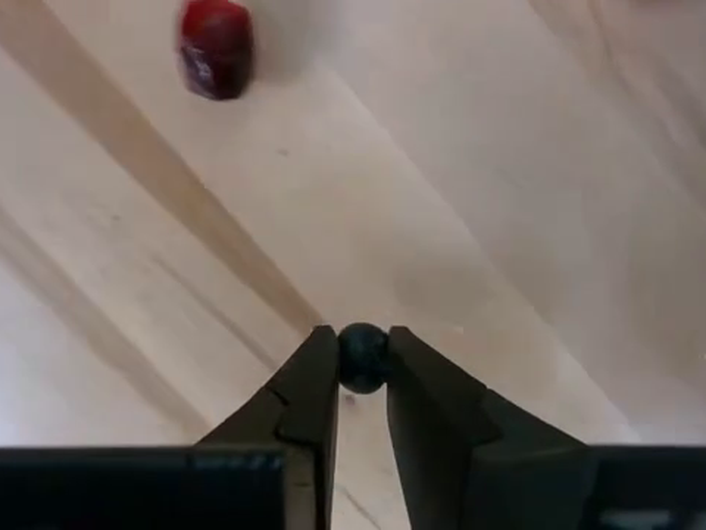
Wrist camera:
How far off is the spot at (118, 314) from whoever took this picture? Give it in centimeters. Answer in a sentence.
The depth is 12.5cm.

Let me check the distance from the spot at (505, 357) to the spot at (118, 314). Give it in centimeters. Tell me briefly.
Best guess: 10.5cm.

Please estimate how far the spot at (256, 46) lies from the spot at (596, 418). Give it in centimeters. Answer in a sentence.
They're about 13.3cm apart.

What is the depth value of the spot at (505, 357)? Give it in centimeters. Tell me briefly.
Around 13.0cm.

